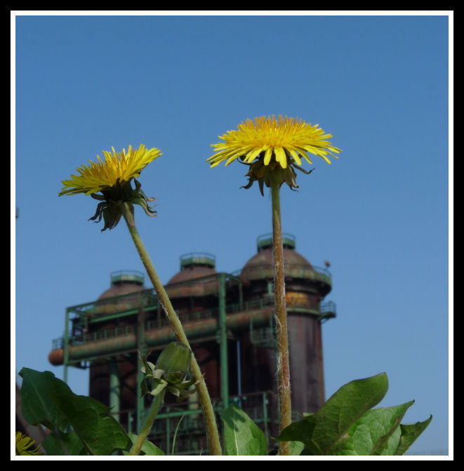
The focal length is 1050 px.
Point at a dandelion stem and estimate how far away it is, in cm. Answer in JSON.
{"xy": [281, 317], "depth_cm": 32.5}
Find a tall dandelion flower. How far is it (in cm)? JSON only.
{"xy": [274, 171], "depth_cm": 32.8}
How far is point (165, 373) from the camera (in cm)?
32.3
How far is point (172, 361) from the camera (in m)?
0.323
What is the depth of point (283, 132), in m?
0.328
